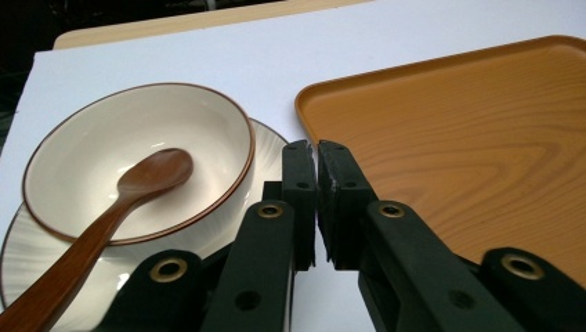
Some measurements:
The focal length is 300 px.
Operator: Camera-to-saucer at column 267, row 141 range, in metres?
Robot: 0.229 metres
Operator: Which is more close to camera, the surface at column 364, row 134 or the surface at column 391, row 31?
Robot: The surface at column 364, row 134
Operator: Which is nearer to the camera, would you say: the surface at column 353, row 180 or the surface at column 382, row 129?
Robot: The surface at column 353, row 180
